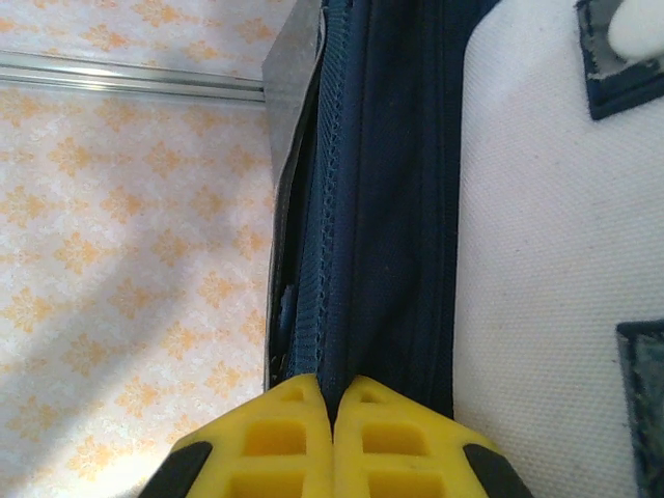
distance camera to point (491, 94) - 10.6 centimeters
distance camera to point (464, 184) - 11.0 centimeters
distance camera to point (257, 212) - 70.2 centimeters
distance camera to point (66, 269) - 56.6 centimeters
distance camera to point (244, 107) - 71.0 centimeters
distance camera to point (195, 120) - 67.0 centimeters
